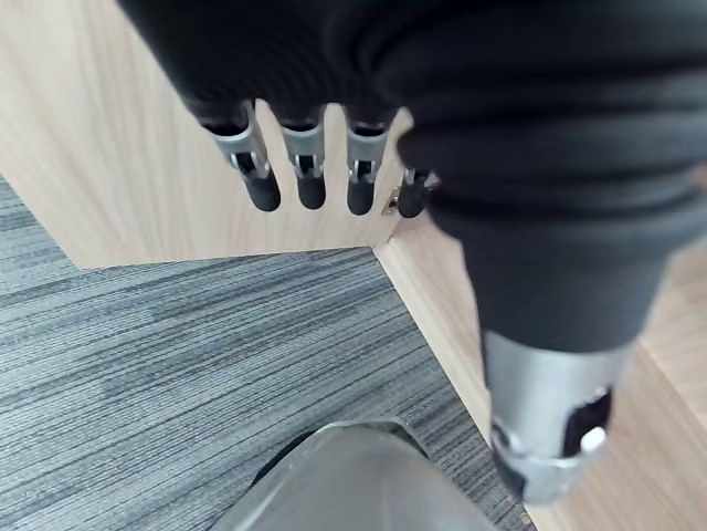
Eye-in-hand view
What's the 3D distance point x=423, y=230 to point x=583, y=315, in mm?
562
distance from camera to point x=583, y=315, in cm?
3.8
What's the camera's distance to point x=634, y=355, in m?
0.581
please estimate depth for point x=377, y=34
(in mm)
43
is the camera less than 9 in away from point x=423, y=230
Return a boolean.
false
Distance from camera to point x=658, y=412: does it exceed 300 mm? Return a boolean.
true
